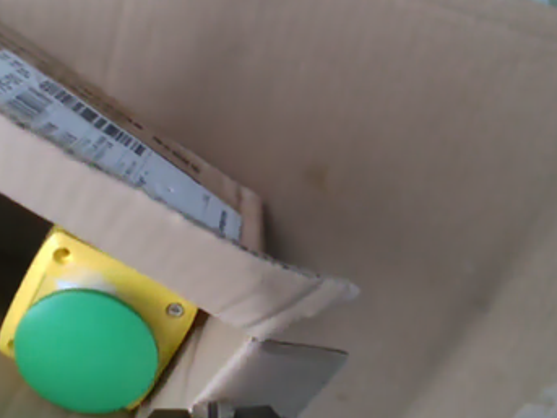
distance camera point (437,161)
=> 35.3 centimeters
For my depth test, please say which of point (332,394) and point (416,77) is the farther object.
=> point (332,394)
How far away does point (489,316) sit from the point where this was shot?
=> 38.2 centimeters
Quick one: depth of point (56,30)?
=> 33.3 centimeters
